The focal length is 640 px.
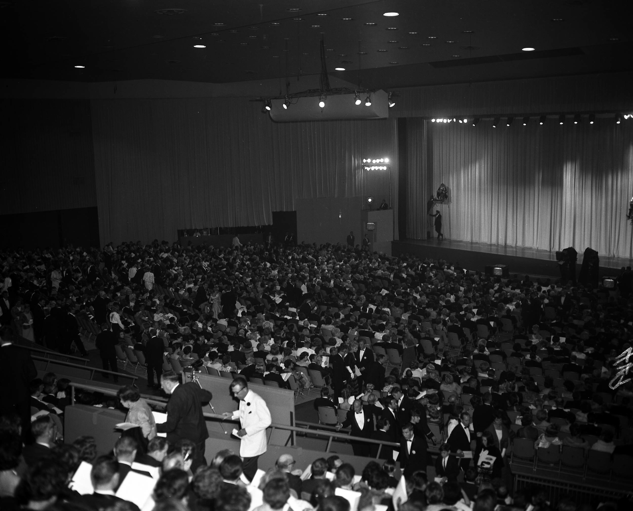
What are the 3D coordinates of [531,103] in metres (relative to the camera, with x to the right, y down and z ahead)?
(7.39, -5.21, 22.11)

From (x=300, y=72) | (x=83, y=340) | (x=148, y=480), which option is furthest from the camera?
(x=300, y=72)

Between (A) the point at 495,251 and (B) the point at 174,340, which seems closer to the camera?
(B) the point at 174,340

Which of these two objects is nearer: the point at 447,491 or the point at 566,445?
the point at 447,491

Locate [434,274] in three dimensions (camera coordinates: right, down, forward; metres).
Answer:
(3.51, 0.55, 19.11)

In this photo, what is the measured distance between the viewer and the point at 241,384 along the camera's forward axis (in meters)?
5.90

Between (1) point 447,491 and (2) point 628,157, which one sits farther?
(2) point 628,157

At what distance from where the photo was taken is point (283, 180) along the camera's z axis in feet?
96.0

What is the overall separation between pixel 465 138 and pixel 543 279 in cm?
840

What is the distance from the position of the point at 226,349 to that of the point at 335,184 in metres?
18.8

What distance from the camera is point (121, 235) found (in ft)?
86.9

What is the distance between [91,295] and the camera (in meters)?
16.0

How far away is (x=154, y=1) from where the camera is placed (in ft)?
33.8

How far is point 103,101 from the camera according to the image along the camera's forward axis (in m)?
25.8

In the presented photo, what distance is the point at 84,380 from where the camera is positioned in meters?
9.02

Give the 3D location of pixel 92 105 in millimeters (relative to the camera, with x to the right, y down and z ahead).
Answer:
(-8849, -5927, 25453)

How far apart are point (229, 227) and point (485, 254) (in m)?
11.1

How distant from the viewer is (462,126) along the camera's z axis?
28156 millimetres

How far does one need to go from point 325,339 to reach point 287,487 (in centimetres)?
886

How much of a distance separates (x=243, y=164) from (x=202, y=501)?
25.1m

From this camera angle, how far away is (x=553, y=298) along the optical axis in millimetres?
15992

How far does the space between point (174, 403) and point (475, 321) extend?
999 centimetres

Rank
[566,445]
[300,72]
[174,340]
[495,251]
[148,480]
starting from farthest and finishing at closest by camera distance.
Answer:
[495,251], [300,72], [174,340], [566,445], [148,480]
